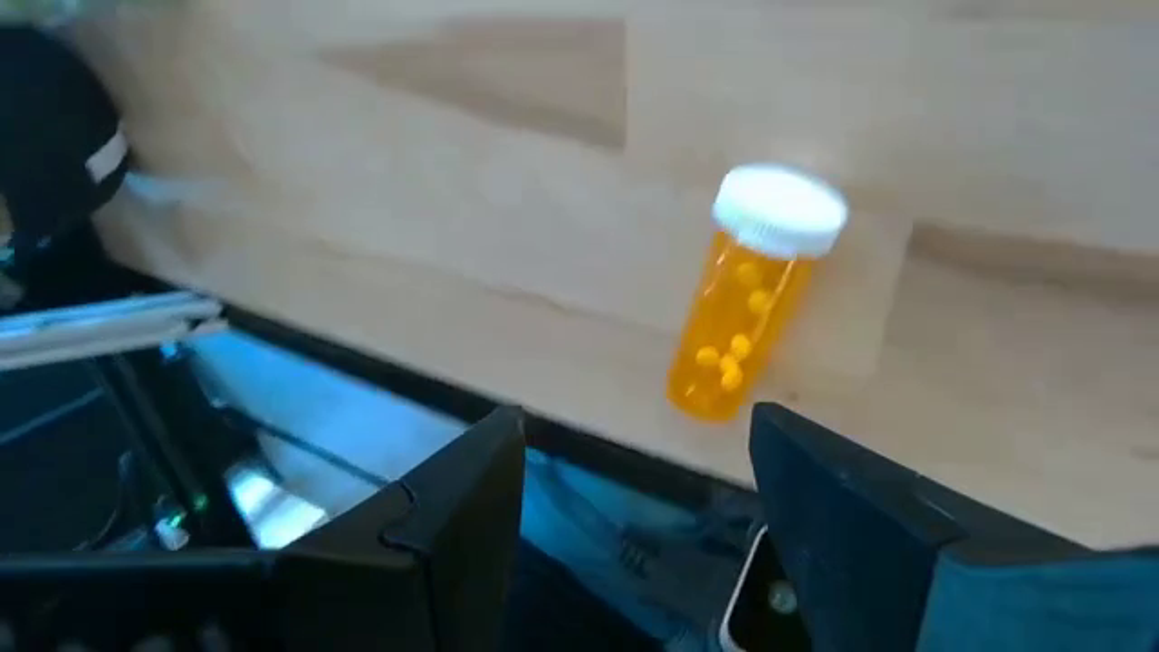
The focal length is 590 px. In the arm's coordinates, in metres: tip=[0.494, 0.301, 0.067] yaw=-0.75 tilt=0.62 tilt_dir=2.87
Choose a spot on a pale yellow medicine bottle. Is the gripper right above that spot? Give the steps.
Pale yellow medicine bottle: at (779, 209)
Spot straight below the gripper: (740, 306)
Error right in the image ≈ 0.005 m
Error up in the image ≈ 0.027 m
Image right, in the arm's axes = (cos(yaw), sin(yaw)) = (cos(-0.75), sin(-0.75)) = (0.732, -0.682)
Image up, in the arm's axes = (-sin(yaw), cos(yaw)) = (0.682, 0.732)
Move = error right · image right + error up · image up = 0.005 · (0.732, -0.682) + 0.027 · (0.682, 0.732) = (0.022, 0.016) m
New position = tip + move = (0.494, 0.301) + (0.022, 0.016) = (0.516, 0.317) m
Length of the move = √(0.022² + 0.016²) = 0.027 m
Lined up (within 0.02 m)? 0.027 ≥ 0.02, so no
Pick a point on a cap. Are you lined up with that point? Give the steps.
Cap: at (62, 138)
Spot straight below the gripper: (740, 306)
Error right in the image ≈ -0.285 m
Error up in the image ≈ -0.001 m
Image right, in the arm's axes = (cos(yaw), sin(yaw)) = (cos(-0.75), sin(-0.75)) = (0.732, -0.682)
Image up, in the arm's axes = (-sin(yaw), cos(yaw)) = (0.682, 0.732)
Move = error right · image right + error up · image up = -0.285 · (0.732, -0.682) + (-0.001) · (0.682, 0.732) = (-0.209, 0.194) m
New position = tip + move = (0.494, 0.301) + (-0.209, 0.194) = (0.285, 0.495) m
Length of the move = √((-0.209)² + 0.194²) = 0.285 m
Lined up (within 0.02 m)? 0.285 ≥ 0.02, so no
